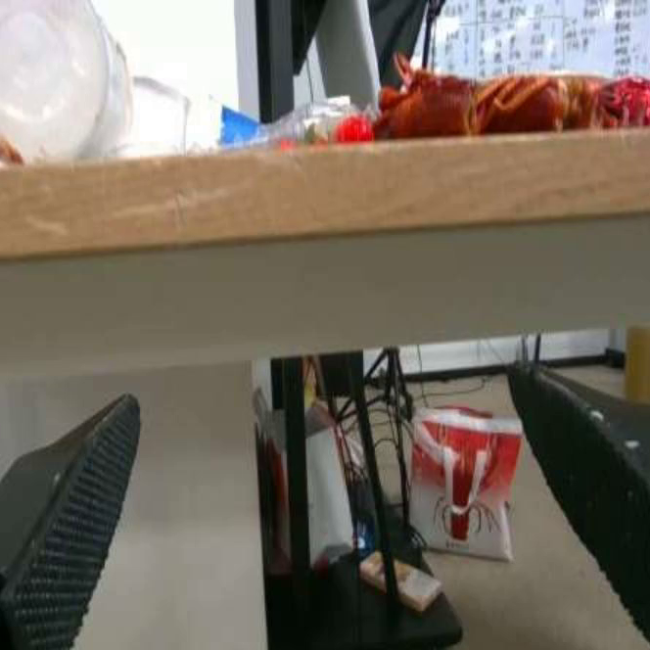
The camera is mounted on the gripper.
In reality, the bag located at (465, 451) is 0.3 meters wide.
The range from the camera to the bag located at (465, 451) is 1.3 meters.
